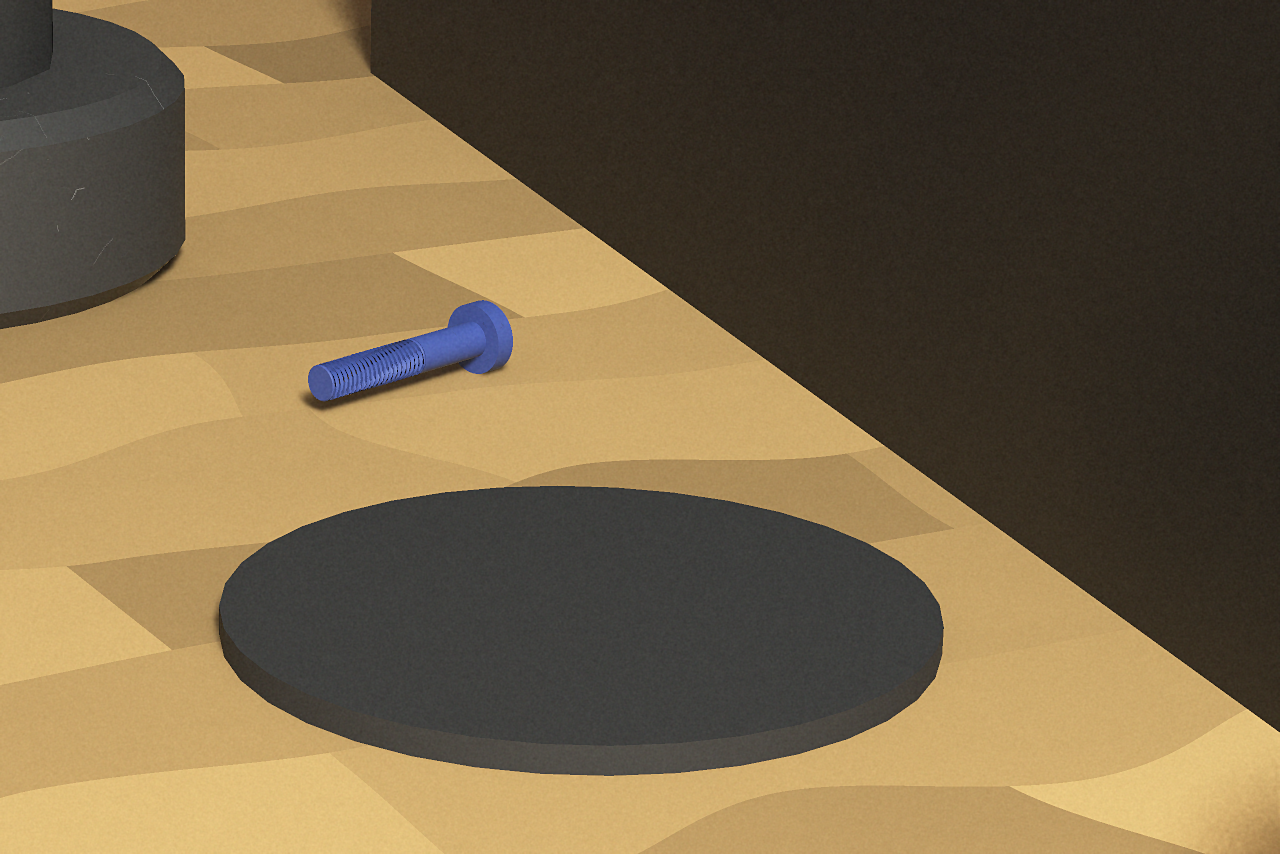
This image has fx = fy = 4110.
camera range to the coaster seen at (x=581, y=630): 21.3in
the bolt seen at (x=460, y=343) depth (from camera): 25.6in
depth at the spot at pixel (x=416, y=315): 27.1in
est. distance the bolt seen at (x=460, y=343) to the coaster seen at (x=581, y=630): 4.7in
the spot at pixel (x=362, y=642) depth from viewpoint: 21.1in
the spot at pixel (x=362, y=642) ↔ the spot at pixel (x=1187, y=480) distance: 4.4in
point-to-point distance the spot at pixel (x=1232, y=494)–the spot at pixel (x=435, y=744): 4.3in
